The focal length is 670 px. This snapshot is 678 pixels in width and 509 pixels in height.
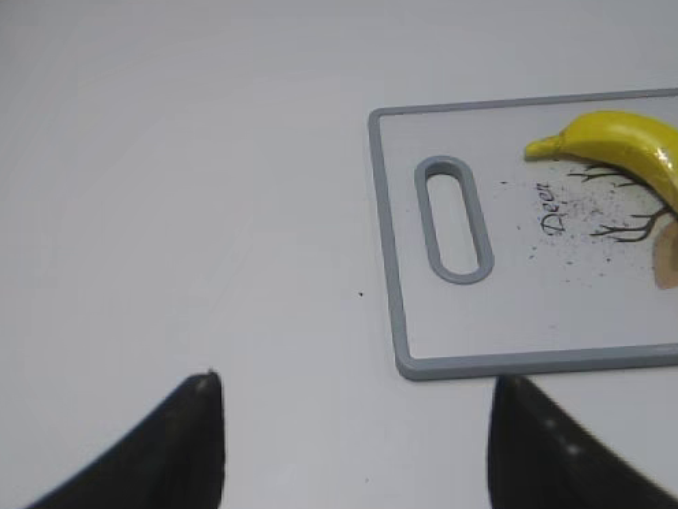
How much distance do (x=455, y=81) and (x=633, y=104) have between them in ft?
0.436

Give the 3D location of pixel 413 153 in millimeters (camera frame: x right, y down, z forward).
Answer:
(53, -71, 474)

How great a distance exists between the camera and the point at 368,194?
18.04 inches

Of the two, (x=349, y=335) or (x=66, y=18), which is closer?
(x=349, y=335)

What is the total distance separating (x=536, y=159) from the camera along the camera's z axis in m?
0.463

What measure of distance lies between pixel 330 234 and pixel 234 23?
10.44 inches

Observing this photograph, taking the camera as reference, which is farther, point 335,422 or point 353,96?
point 353,96

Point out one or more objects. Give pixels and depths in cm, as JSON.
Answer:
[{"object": "board", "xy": [450, 349], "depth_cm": 37.3}]

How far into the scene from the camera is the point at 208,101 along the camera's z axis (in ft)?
1.735

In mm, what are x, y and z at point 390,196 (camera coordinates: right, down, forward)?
(35, -39, 450)

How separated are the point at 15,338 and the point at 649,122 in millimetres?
416

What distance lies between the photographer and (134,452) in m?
0.090

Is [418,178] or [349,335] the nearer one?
[349,335]

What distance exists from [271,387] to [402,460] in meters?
0.081

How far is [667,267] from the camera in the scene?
0.402 m

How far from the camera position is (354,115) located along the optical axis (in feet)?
1.680

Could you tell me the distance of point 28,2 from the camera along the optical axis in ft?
2.078

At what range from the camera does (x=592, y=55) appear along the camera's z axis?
1.789 ft
